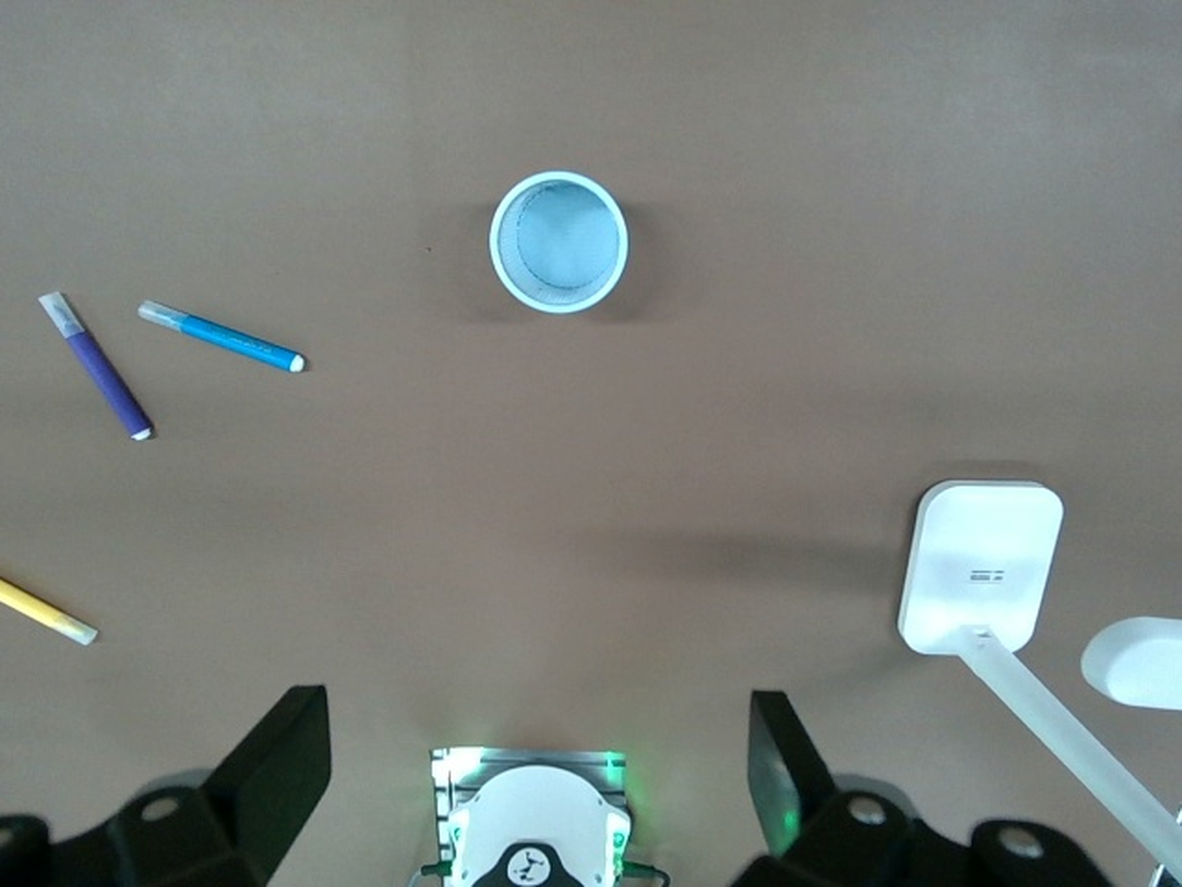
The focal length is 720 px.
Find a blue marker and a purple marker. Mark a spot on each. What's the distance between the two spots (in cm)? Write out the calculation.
Blue marker: pixel (154, 313), depth ~ 58.1 cm
Purple marker: pixel (87, 352), depth ~ 58.5 cm
Difference across the image ~ 6.6 cm
Depth difference = 58.5 - 58.1 = 0.4 cm
Distance = sqrt(difference across the image**2 + depth difference**2) = sqrt(6.6**2 + 0.4**2) = 6.6 cm
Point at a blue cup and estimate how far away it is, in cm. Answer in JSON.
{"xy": [560, 231], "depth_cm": 55.3}
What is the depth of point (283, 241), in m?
0.563
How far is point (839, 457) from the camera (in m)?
0.613
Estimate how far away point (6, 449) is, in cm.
62.5
